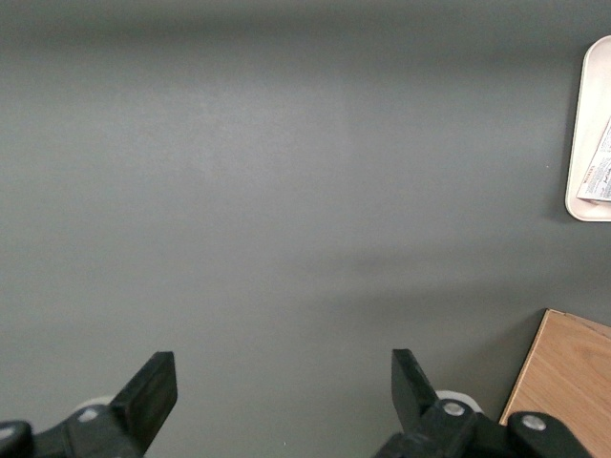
**how far apart the point at (x=15, y=416) and the point at (x=39, y=126)
(Unit: inches) Number only.**
19.3

**Give an estimate of the distance between the point at (x=259, y=423) and the point at (x=367, y=398). (Unit: inches) Number only.**
7.3

**Does the camera see the point at (x=15, y=416) at a greater distance than the point at (x=49, y=46)? True or false?**
True

**I need to know: is the point at (x=367, y=398) over 10 inches from the camera? True or false?**
True

**What is the distance between the camera and the point at (x=58, y=140)? (Unit: inches) Number only.**
21.0

**please estimate depth for the point at (x=105, y=424)
(Unit: inches) Number only.**
3.7

**Can you tell me which is farther away, the point at (x=39, y=126) or the point at (x=259, y=423)?**
point at (x=259, y=423)

